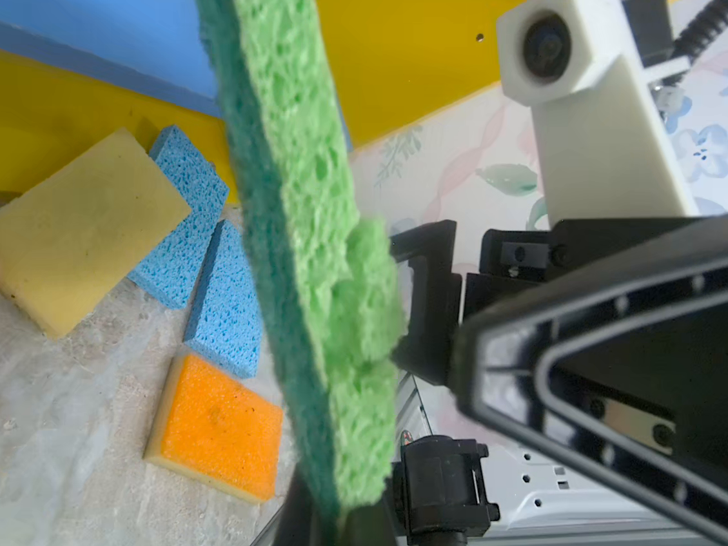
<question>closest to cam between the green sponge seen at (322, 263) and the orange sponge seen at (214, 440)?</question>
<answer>The closer one is the green sponge.</answer>
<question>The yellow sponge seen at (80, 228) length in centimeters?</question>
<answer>It comes to about 12 centimetres.</answer>
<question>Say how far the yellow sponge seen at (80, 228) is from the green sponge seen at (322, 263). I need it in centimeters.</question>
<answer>Close to 24 centimetres.</answer>
